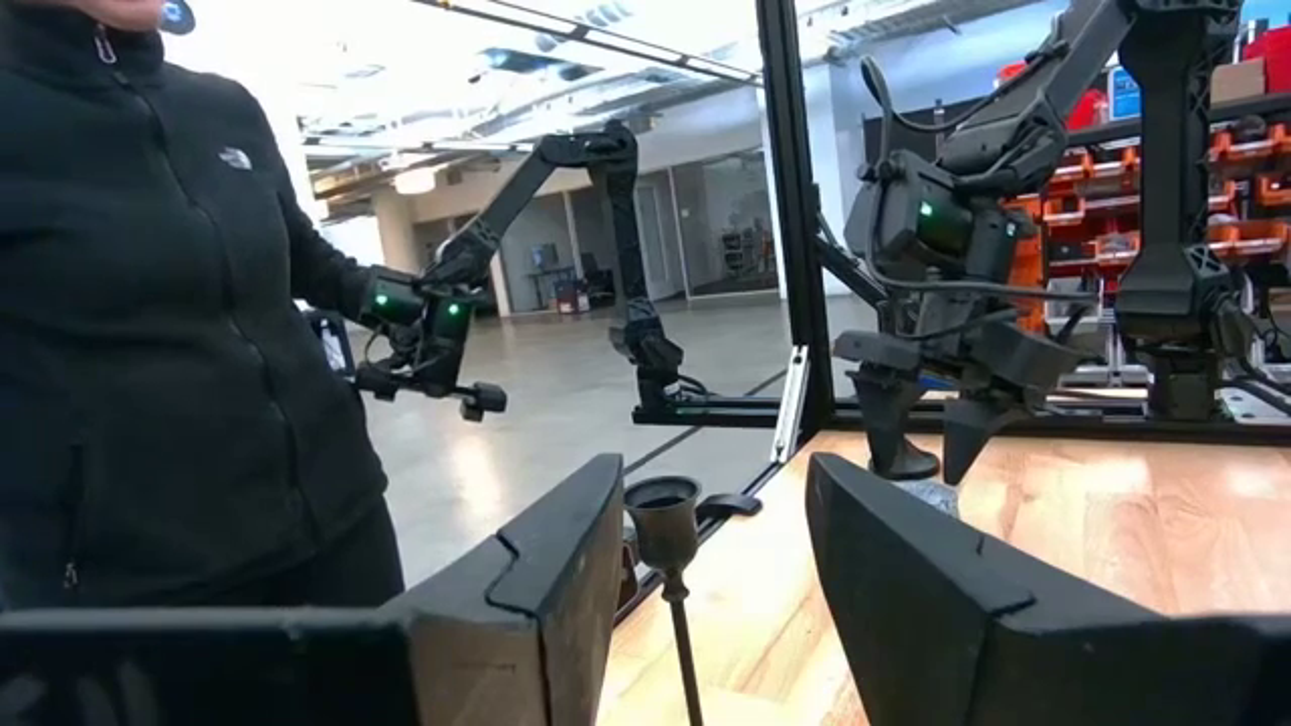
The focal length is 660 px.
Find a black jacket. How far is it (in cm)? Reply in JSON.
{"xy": [190, 464], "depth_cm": 45.7}
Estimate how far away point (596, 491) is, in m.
0.089
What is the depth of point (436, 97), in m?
4.799
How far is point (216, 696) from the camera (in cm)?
3.7
